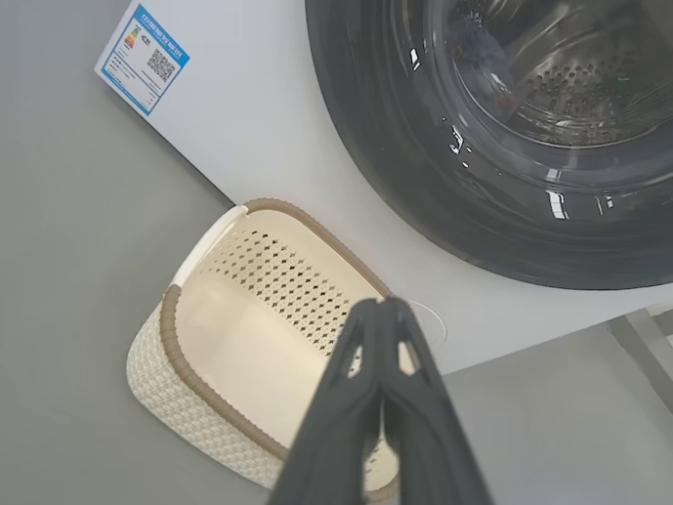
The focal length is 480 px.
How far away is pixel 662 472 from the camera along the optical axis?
45.68 inches

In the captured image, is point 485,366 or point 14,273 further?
point 485,366

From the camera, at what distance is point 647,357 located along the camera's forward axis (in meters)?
1.34

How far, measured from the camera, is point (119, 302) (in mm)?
472

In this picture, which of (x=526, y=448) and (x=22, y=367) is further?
(x=526, y=448)

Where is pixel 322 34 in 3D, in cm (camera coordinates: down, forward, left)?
(-17.6, 38.2, 1.1)

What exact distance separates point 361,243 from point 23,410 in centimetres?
33.7

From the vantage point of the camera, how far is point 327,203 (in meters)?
0.53

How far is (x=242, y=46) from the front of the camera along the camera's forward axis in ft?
1.46

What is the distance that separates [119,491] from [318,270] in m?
0.26

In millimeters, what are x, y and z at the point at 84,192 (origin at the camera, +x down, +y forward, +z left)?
(-58, 490, 244)

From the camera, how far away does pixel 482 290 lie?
0.54 m

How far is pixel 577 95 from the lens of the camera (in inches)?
15.08

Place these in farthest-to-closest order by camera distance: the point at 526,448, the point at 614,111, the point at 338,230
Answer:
the point at 526,448, the point at 338,230, the point at 614,111

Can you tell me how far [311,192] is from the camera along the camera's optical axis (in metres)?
0.53

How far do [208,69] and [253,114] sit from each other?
59 mm

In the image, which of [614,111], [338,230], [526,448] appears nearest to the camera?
[614,111]

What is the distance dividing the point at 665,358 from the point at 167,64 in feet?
5.21

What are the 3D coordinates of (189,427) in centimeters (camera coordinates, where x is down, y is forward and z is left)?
(13.4, 38.9, 11.2)

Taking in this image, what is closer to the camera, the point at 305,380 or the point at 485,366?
the point at 305,380

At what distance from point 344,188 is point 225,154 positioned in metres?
0.14

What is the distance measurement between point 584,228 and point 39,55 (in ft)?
1.88

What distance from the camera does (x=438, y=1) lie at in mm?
376
